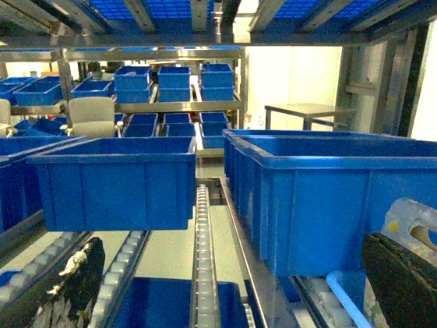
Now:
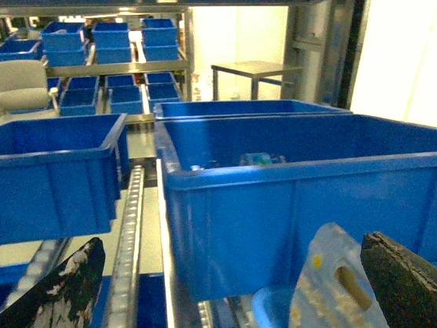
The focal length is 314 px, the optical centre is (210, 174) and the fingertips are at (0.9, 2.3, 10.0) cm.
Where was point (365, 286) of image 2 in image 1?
out of view
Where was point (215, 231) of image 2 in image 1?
[298, 210]
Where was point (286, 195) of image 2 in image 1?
[360, 183]
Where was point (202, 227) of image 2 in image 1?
[287, 204]
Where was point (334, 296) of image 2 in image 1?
[411, 248]
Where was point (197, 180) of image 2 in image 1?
[287, 162]
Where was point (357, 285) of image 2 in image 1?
[432, 236]
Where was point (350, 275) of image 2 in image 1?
[424, 231]
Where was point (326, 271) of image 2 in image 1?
[402, 232]
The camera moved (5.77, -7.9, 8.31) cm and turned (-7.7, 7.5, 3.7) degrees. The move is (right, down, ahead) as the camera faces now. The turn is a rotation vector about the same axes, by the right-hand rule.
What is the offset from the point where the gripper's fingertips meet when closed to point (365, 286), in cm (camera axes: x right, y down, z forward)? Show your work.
Same point in image 1: out of view, so can't triangulate
Depth: about 22.5 cm
Right of the camera = (x - centre x) * depth / focal length = (365 - 210) * 22.5 / 314 = 11.1 cm
Down from the camera = (y - centre y) * depth / focal length = (286 - 174) * 22.5 / 314 = 8.0 cm
From the fingertips = (right, down, depth) - fingertips = (11.1, 8.0, 22.5) - (0.9, 2.3, 10.0) = (10.2, 5.7, 12.5) cm
Between the fingers? no
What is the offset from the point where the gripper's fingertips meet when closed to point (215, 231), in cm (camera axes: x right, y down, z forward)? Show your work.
Same point in image 1: (298, 210)
Lens distortion: small
Without the rotation = (298, 210) rotated by (7.7, -7.5, -3.7) degrees = (255, 163)
Parallax in y = 163 - 231 = -68 px
Pixels from centre = 163 - 174 = -11 px
Depth = (focal length * move down - pixels from centre * move ahead) / parallax = (314 * (-7.9) - (-11) * 8.31) / (-68) = (-2480.6 - (-91.41)) / (-68) = -2389.19 / (-68) = 35.1 cm
Right of the camera = (x - centre x) * depth / focal length = (215 - 210) * 35.1 / 314 = 0.6 cm
Down from the camera = (y - centre y) * depth / focal length = (231 - 174) * 35.1 / 314 = 6.4 cm
From the fingertips = (right, down, depth) - fingertips = (0.6, 6.4, 35.1) - (0.9, 2.3, 10.0) = (-0.3, 4.1, 25.1) cm
Between the fingers? no
